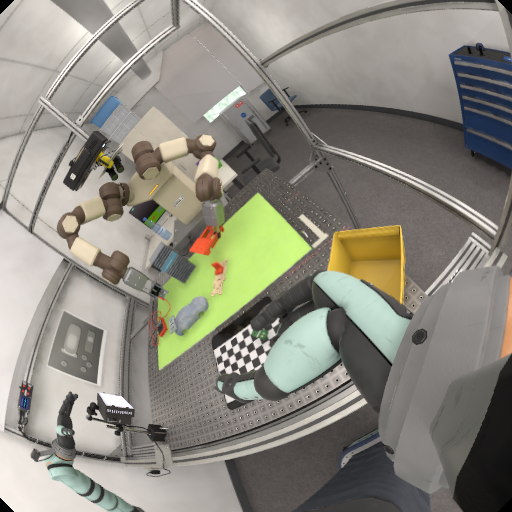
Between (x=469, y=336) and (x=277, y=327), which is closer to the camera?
(x=469, y=336)

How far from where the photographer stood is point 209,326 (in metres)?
0.721

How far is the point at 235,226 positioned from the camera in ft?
3.183

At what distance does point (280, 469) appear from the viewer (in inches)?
35.36

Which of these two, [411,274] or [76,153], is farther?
[76,153]

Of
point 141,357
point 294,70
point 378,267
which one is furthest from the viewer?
point 294,70

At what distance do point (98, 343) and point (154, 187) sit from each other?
3.553ft

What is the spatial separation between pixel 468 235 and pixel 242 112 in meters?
4.511

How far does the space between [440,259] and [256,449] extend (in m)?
1.452

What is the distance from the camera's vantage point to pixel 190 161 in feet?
10.588

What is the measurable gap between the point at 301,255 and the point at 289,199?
0.300m

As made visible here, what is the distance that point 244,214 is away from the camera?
0.978 meters

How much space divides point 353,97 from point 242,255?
328.9 centimetres

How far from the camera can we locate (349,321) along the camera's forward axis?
0.215 ft

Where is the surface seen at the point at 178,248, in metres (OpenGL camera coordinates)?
(-0.472, 0.046, -1.234)

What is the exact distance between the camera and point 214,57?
3300 mm

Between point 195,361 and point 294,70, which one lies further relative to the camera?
point 294,70

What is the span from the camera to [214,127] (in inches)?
174.39

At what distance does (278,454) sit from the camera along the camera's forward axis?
0.983m

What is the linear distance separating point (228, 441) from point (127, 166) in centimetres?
444.8

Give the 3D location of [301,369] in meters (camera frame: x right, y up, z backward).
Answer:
(0.017, -0.042, -0.070)

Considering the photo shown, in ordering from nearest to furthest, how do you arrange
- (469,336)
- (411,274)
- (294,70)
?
(469,336) < (411,274) < (294,70)

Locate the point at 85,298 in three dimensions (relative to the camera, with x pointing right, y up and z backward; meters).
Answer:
(-1.263, -0.315, -1.196)
